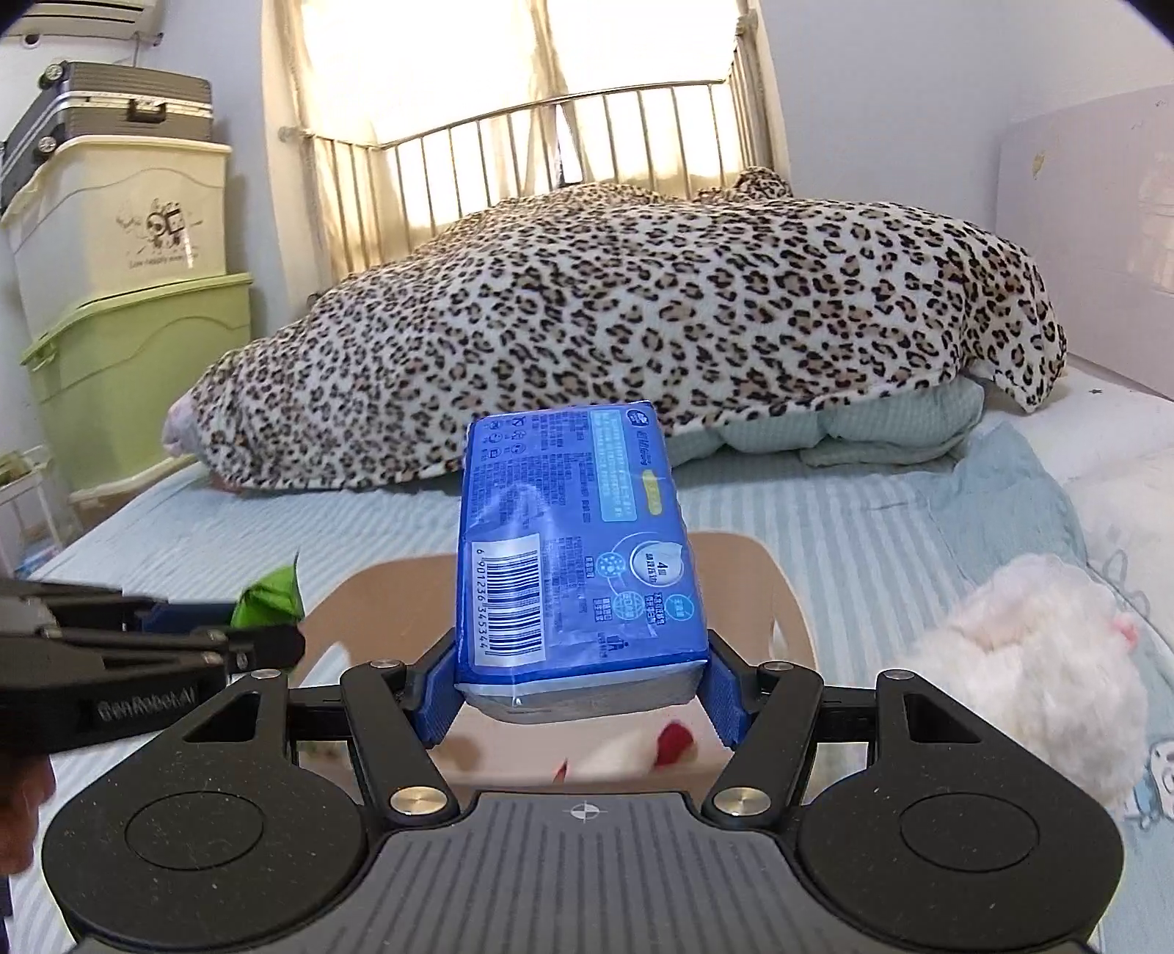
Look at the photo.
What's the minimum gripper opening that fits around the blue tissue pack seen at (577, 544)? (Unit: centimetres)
Approximately 5.6 cm.

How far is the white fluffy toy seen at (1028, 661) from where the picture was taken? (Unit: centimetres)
18.7 cm or so.

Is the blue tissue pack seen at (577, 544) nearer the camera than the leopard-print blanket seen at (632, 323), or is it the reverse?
Should be the blue tissue pack.

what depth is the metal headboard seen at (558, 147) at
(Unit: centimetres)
167.3 cm.

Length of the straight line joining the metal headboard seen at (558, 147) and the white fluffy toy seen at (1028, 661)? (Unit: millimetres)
I get 2066 mm.

